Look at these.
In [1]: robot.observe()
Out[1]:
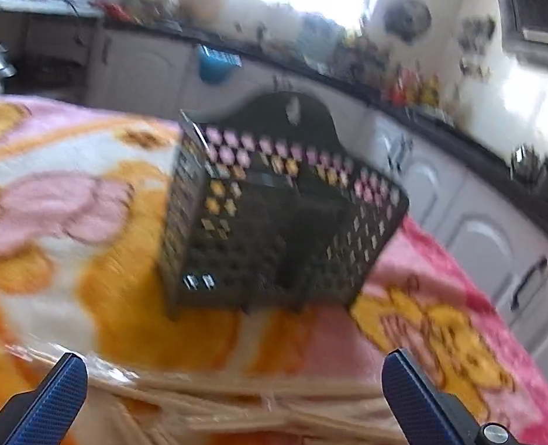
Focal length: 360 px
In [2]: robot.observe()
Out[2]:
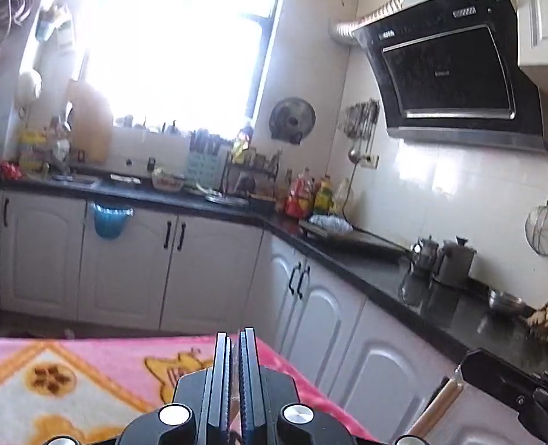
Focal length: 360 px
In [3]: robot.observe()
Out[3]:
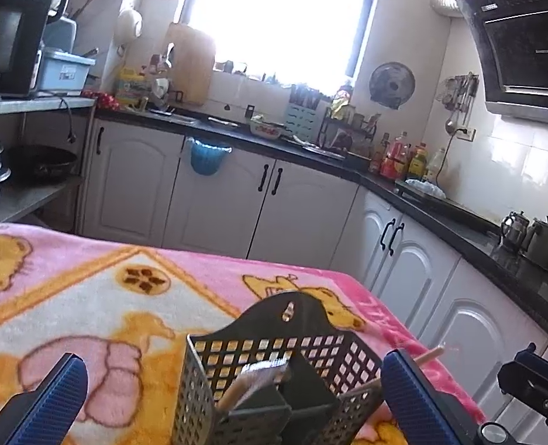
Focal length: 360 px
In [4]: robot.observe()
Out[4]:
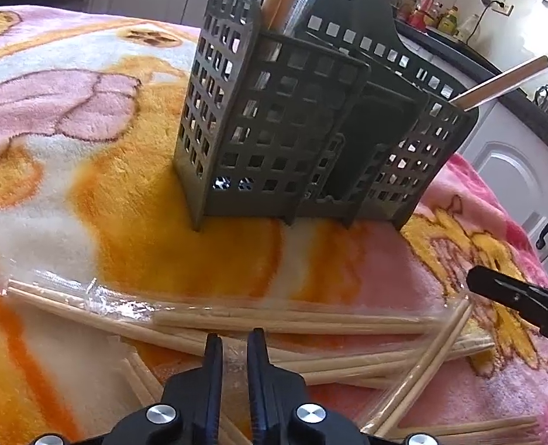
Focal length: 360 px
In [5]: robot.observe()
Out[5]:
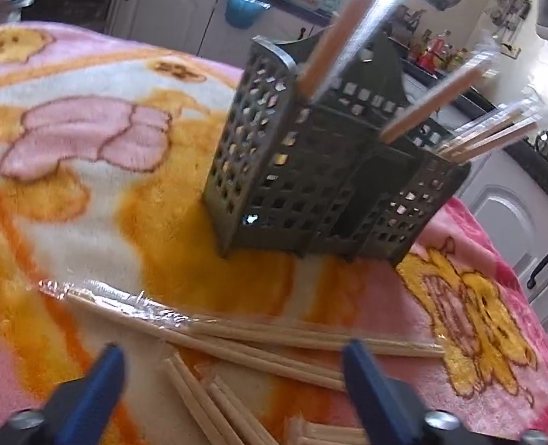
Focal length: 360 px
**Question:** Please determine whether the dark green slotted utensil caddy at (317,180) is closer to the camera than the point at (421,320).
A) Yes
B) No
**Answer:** A) Yes

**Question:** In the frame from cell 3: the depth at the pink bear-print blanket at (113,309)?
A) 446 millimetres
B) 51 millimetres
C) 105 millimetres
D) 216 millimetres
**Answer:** A) 446 millimetres

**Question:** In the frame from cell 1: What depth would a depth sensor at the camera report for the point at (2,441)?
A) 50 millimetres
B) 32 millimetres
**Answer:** A) 50 millimetres

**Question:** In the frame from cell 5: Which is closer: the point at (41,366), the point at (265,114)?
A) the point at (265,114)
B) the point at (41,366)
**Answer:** B) the point at (41,366)

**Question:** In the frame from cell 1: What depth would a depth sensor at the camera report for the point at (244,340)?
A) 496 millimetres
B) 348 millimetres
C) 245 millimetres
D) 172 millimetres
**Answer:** C) 245 millimetres

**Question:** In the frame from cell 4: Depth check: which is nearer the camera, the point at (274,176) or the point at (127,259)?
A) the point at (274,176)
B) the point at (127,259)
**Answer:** B) the point at (127,259)

